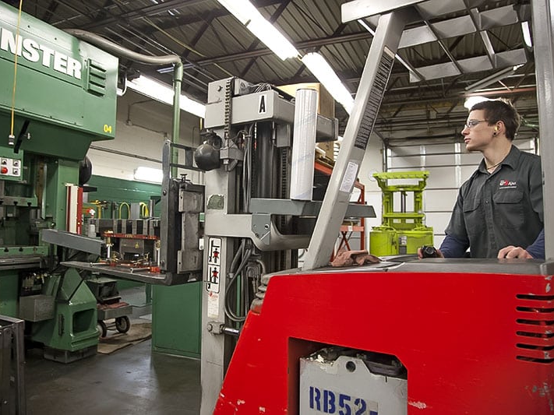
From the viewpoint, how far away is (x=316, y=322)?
61.5 inches

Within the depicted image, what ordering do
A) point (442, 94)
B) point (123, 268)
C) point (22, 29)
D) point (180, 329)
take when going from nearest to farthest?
1. point (123, 268)
2. point (22, 29)
3. point (180, 329)
4. point (442, 94)

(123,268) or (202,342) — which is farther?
(123,268)

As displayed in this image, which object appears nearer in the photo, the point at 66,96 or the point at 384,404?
the point at 384,404

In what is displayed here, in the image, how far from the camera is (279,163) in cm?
262

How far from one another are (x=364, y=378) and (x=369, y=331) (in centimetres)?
19

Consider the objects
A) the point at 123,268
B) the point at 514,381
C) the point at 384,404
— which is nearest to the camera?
the point at 514,381

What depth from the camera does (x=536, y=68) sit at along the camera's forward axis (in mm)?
1405

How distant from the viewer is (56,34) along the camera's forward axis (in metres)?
4.23

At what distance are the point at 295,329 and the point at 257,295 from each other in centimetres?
34

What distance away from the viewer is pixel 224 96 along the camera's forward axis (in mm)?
2493

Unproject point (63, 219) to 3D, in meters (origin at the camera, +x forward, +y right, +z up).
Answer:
(4.65, -2.42, -0.13)

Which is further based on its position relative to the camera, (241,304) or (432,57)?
(432,57)

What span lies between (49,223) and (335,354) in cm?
400

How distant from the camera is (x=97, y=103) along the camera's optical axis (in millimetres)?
4655

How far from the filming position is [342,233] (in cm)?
894

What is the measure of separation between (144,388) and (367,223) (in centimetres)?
1091

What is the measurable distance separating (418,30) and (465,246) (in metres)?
1.26

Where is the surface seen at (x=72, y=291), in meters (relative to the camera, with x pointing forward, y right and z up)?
(4.55, -2.26, -0.93)

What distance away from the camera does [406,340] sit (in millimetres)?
1370

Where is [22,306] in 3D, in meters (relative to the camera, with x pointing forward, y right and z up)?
(4.35, -2.70, -1.05)

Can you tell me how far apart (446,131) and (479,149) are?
38.3 feet

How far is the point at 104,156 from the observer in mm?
9903
